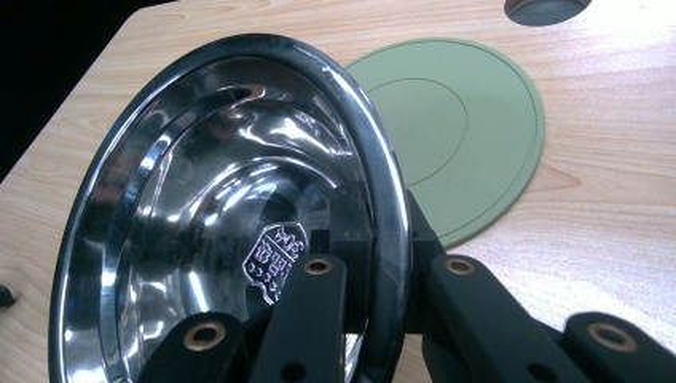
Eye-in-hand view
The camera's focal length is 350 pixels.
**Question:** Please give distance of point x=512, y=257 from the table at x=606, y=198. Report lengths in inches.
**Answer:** About 2.0 in.

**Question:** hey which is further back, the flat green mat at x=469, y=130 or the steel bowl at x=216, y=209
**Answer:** It would be the flat green mat.

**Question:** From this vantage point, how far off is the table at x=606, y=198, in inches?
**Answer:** Around 6.2 in.

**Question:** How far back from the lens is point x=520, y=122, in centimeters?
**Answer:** It's 18.6 cm away.

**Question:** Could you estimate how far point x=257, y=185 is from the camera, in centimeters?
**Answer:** I'd estimate 13.9 cm.

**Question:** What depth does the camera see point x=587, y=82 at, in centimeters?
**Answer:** Approximately 18.5 cm.

